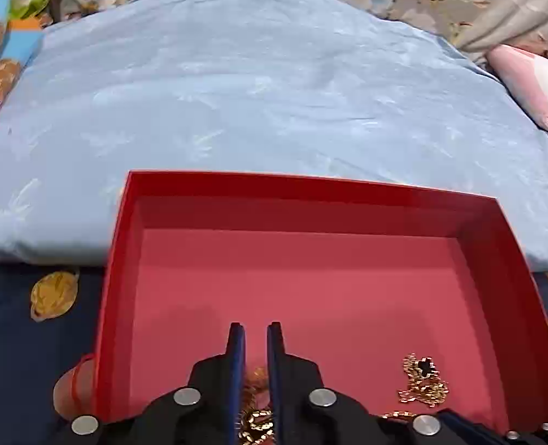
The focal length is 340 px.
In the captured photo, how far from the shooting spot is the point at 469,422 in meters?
0.13

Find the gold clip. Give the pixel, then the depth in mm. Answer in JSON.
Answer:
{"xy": [256, 428], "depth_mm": 133}

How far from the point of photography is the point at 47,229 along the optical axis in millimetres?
180

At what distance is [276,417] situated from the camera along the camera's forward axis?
73mm

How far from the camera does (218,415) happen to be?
7.2 centimetres

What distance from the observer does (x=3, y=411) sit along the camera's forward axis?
0.12 meters

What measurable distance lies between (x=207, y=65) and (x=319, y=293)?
34.2cm

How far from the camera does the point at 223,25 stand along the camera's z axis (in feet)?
1.91

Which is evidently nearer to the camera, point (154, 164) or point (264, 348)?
point (264, 348)

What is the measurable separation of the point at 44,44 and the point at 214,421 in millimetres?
630

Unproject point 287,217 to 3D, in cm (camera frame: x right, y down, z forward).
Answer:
(0.8, -0.3, 19.7)

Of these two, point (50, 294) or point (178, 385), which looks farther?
point (50, 294)

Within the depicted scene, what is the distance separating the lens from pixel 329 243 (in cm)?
21.0

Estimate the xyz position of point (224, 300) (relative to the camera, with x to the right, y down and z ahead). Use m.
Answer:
(-0.026, 0.042, 0.175)

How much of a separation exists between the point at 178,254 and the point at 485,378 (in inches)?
8.35

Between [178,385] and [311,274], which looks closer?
[178,385]

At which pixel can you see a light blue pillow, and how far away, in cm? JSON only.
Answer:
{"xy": [256, 98], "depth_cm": 34.4}

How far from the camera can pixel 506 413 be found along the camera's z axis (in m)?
0.16

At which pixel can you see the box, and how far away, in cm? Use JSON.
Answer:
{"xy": [114, 273], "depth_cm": 12.9}

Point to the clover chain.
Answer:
(421, 378)

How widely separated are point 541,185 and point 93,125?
0.57m
